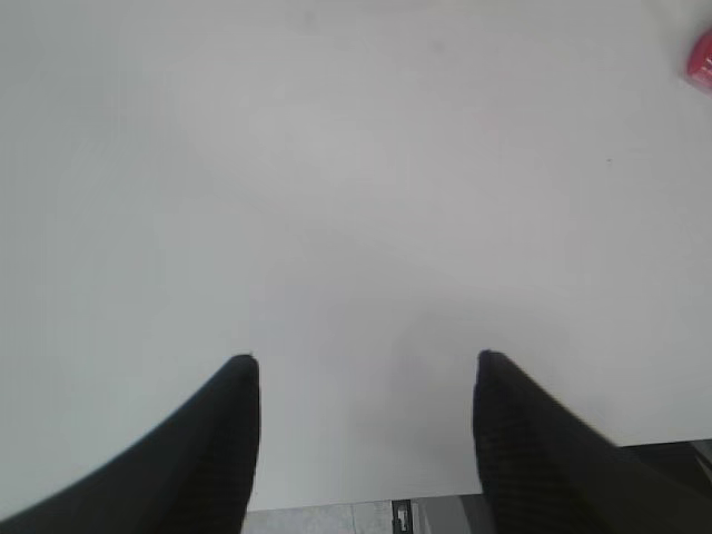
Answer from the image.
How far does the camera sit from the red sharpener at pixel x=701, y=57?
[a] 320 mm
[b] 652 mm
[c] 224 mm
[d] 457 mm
a
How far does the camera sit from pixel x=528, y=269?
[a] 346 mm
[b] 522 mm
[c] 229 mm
a
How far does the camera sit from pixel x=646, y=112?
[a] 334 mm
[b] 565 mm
a
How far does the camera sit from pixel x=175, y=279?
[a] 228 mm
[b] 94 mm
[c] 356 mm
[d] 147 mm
c
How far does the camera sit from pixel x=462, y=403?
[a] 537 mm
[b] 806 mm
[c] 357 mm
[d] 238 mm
c
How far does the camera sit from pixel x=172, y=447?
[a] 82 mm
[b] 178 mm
a
